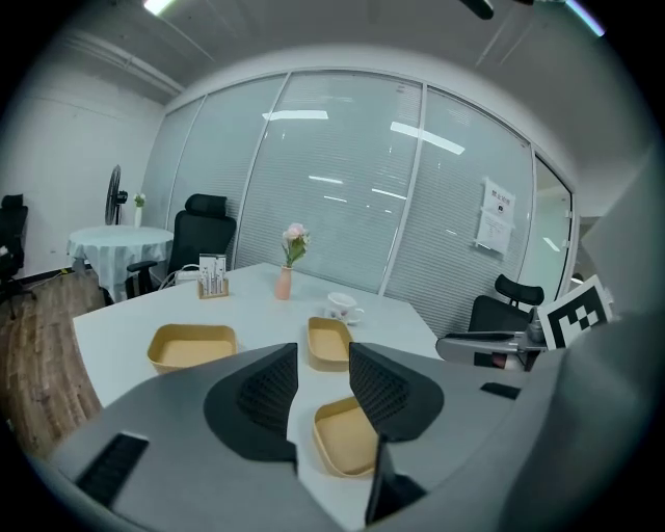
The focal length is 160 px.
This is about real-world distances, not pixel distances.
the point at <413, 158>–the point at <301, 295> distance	104.4 centimeters
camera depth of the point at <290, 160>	92.9 centimeters
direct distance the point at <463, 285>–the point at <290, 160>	145.5 centimeters
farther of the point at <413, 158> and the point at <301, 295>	the point at <413, 158>
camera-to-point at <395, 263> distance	92.9 centimeters
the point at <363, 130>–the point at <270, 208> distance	81.4 centimeters
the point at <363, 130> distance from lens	82.1 centimeters
